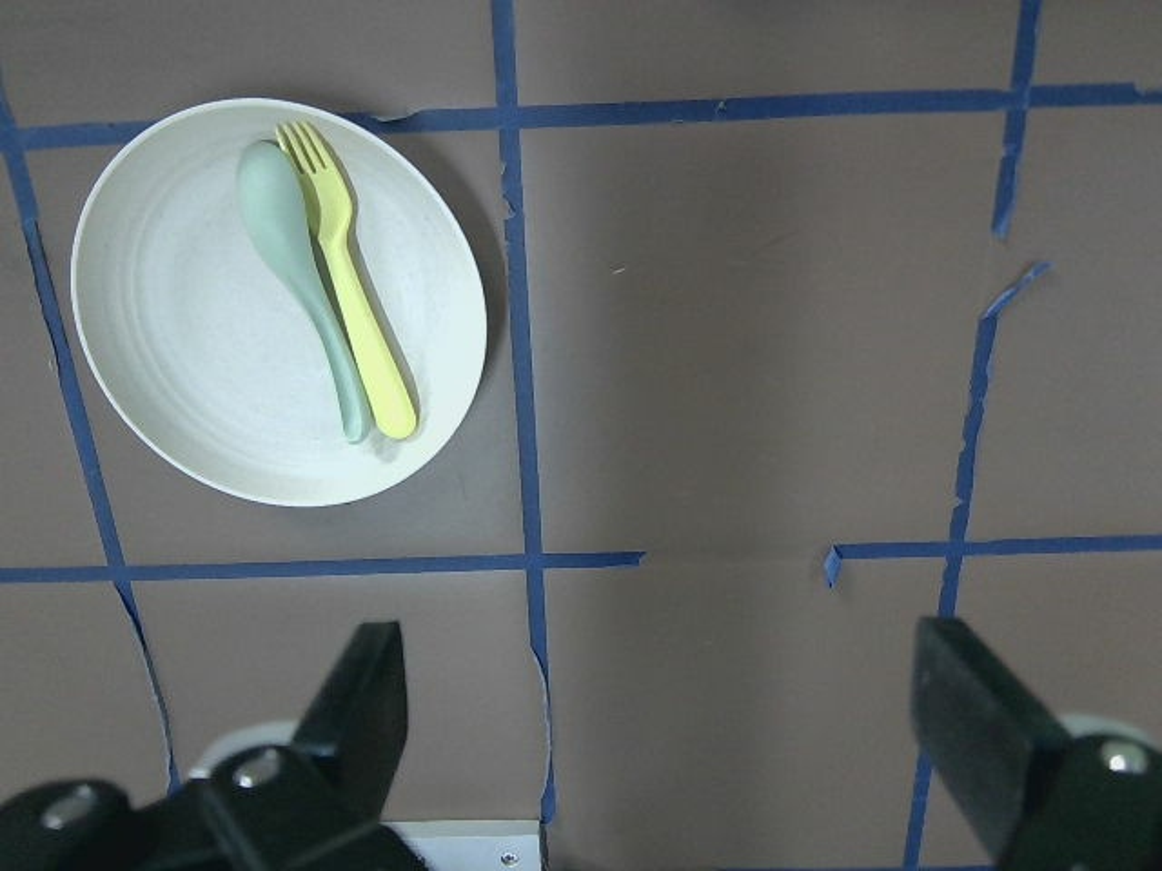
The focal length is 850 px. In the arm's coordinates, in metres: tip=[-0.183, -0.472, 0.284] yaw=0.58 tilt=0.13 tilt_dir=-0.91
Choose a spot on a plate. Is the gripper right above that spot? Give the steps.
Plate: at (204, 352)
Going straight down, the gripper lands at: (623, 318)
Offset right in the image ≈ -0.218 m
Offset up in the image ≈ -0.014 m
Image right, in the arm's axes = (cos(yaw), sin(yaw)) = (cos(0.58), sin(0.58)) = (0.836, 0.548)
Image up, in the arm's axes = (-sin(yaw), cos(yaw)) = (-0.548, 0.836)
Move = offset right · image right + offset up · image up = -0.218 · (0.836, 0.548) + (-0.014) · (-0.548, 0.836) = (-0.175, -0.131) m
Goal = tip + move = (-0.183, -0.472) + (-0.175, -0.131) = (-0.358, -0.603) m
Distance to move = √((-0.175)² + (-0.131)²) = 0.219 m
Lined up (within 0.02 m)? 0.219 ≥ 0.02, so no
